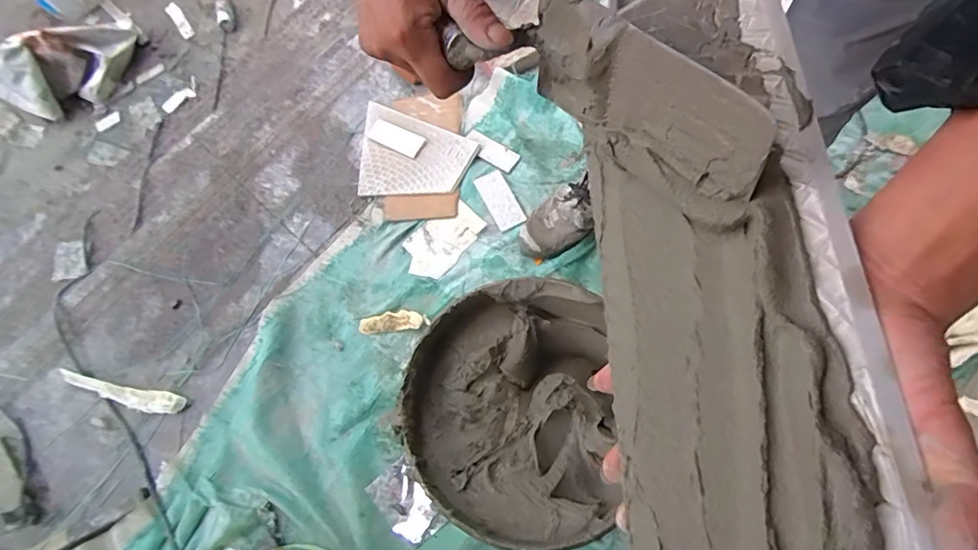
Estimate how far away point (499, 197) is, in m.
1.09
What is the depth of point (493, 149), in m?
1.14
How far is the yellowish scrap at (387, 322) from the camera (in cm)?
100.2
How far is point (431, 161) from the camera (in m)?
1.14
